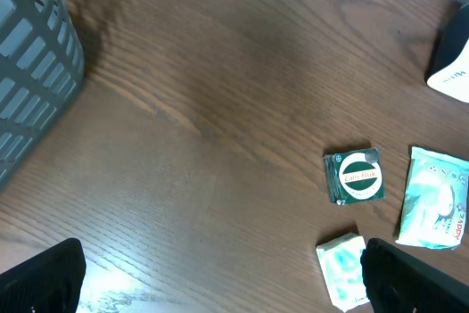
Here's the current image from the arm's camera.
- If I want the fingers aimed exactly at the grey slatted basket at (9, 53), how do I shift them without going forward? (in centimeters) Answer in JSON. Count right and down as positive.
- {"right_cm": -12.7, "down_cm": -5.0}
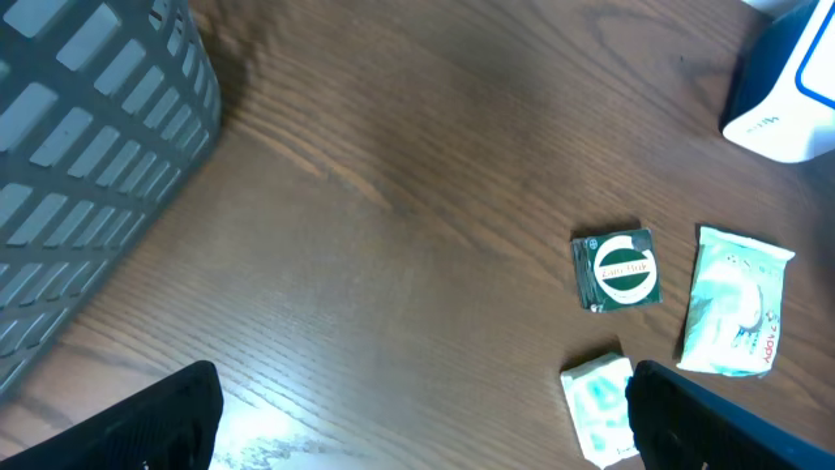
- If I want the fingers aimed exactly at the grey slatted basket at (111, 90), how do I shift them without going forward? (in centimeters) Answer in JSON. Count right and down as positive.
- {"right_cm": -12.7, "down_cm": -5.0}
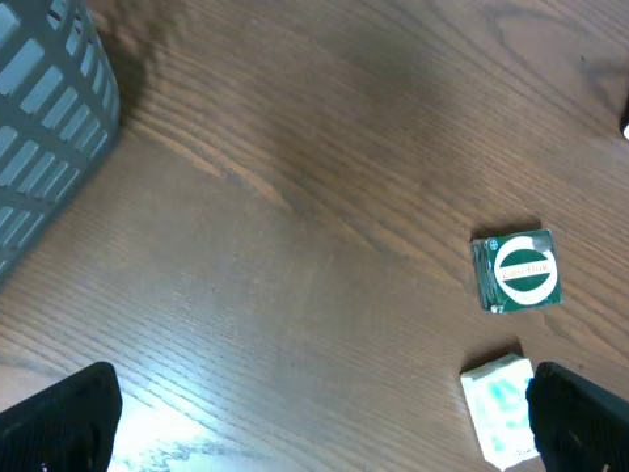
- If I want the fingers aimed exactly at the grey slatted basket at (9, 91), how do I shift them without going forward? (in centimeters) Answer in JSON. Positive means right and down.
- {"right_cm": -12.7, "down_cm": -5.0}
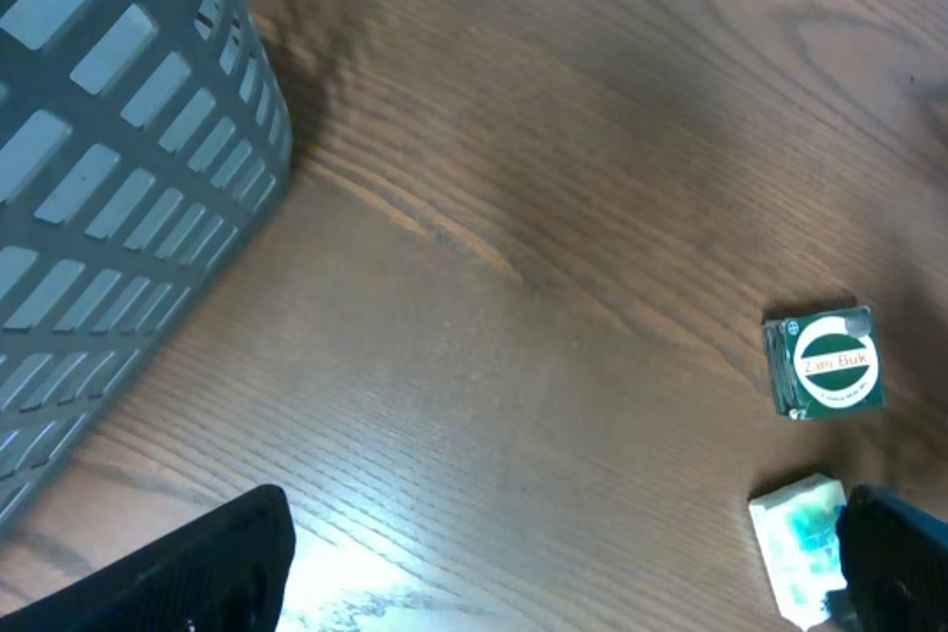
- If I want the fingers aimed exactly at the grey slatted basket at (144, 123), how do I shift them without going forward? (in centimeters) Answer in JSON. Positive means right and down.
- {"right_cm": -12.8, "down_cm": -4.9}
